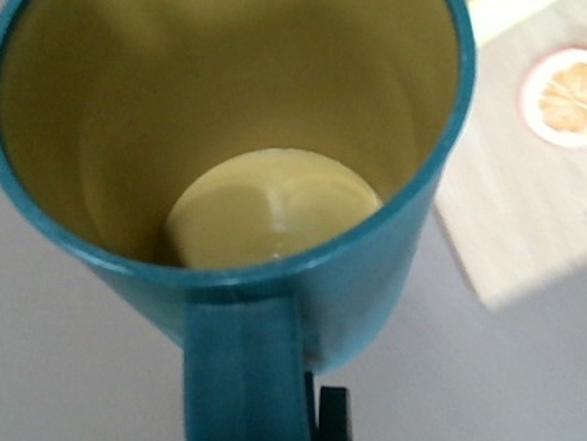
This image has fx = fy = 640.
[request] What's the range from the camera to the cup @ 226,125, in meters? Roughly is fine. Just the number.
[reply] 0.17
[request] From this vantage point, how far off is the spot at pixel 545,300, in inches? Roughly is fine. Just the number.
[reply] 17
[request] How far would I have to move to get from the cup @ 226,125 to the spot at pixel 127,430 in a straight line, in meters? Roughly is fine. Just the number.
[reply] 0.33
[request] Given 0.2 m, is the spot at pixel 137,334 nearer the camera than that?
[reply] No.
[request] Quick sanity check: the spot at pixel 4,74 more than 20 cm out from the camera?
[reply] No.
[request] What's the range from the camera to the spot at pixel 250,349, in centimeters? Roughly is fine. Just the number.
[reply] 10
